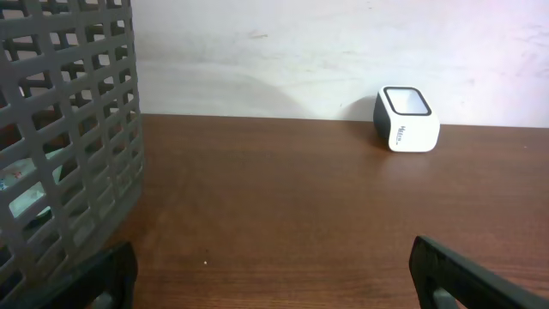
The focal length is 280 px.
Point (x=510, y=139) is at a depth of 22.5 inches.
Point (x=375, y=238) sits 12.8 inches from the camera.
The image puts point (x=374, y=56) at a depth of 22.0 inches.
Point (x=394, y=80) has a depth from the camera of 22.9 inches.
